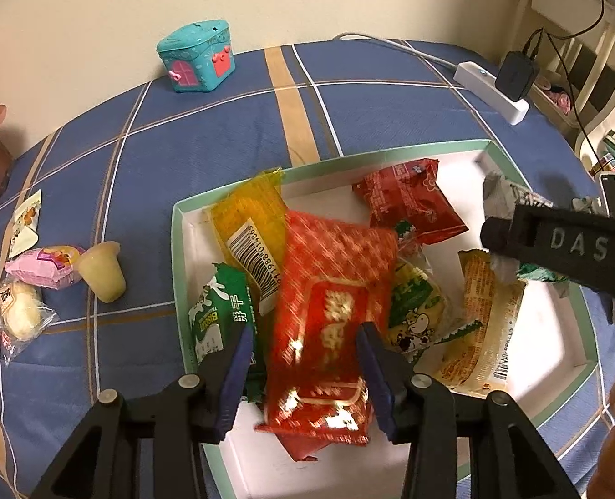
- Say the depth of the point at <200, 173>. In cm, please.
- around 23.4 cm
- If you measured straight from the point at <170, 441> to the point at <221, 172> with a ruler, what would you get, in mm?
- around 222 mm
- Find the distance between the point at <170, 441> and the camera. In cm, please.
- around 4.8 cm
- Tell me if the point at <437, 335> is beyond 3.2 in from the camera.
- yep
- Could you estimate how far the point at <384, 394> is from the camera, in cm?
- around 7.4 cm
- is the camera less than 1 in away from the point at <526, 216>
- nope
